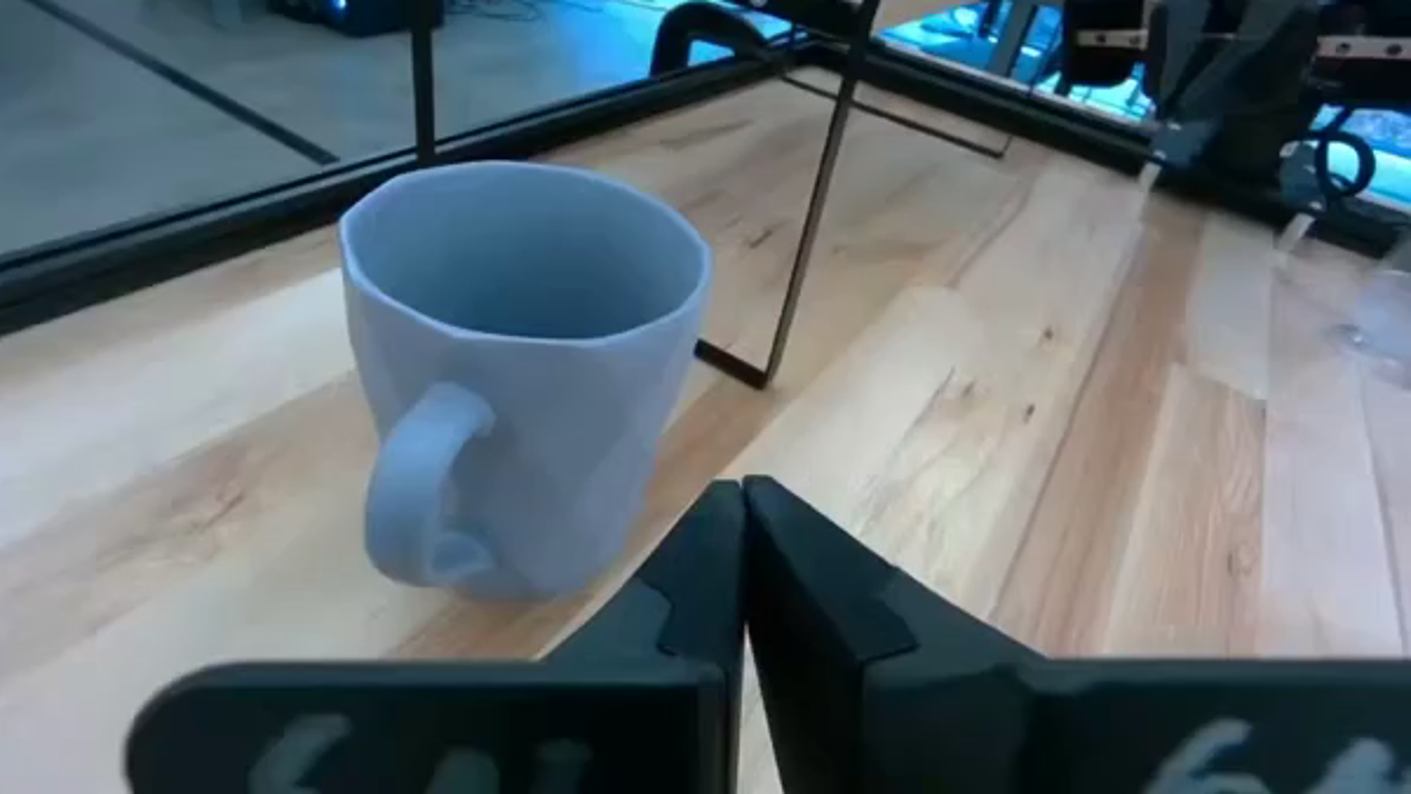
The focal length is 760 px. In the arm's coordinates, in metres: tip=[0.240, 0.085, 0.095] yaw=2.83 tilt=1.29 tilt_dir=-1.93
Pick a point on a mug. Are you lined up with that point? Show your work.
Mug: at (527, 273)
Going straight down, the gripper lands: below the image
Error right in the image ≈ -0.046 m
Error up in the image ≈ 0.120 m
Image right, in the arm's axes = (cos(yaw), sin(yaw)) = (cos(2.83), sin(2.83)) = (-0.952, 0.307)
Image up, in the arm's axes = (-sin(yaw), cos(yaw)) = (-0.307, -0.952)
Move = error right * image right + error up * image up = -0.046 * (-0.952, 0.307) + 0.120 * (-0.307, -0.952) = (0.007, -0.128) m
New position = tip + move = (0.240, 0.085) + (0.007, -0.128) = (0.247, -0.043) m
Distance to move = sqrt(0.007^2 + (-0.128)^2) = 0.128 m
Lined up (within 0.02 m)? 0.128 >= 0.02, so no
